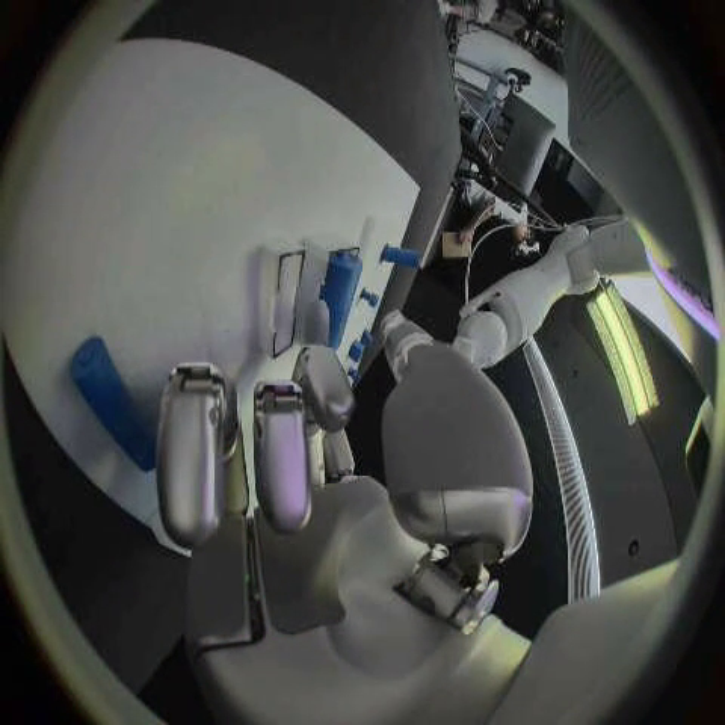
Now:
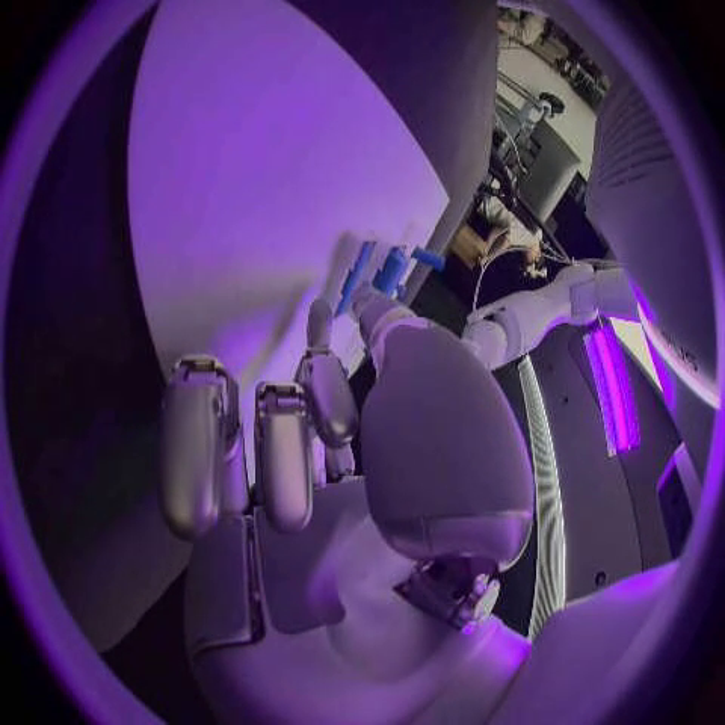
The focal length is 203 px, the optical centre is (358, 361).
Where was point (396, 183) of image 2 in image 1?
[329, 173]
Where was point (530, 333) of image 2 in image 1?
[531, 314]
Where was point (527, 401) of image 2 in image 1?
[537, 382]
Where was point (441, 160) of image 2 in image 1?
[395, 141]
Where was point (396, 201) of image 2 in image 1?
[337, 196]
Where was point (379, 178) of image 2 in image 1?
[297, 171]
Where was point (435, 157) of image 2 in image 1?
[384, 137]
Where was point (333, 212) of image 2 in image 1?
[231, 229]
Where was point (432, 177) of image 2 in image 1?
[387, 162]
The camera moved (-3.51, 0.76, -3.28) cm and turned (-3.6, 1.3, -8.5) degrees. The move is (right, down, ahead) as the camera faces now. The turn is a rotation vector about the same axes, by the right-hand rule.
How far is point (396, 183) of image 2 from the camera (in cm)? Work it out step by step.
In image 1: (329, 173)
Lens distortion: too large to triangulate
Depth: about 13.2 cm
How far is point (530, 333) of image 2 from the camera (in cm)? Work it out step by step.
In image 1: (531, 314)
Lens distortion: too large to triangulate
Depth: about 35.0 cm
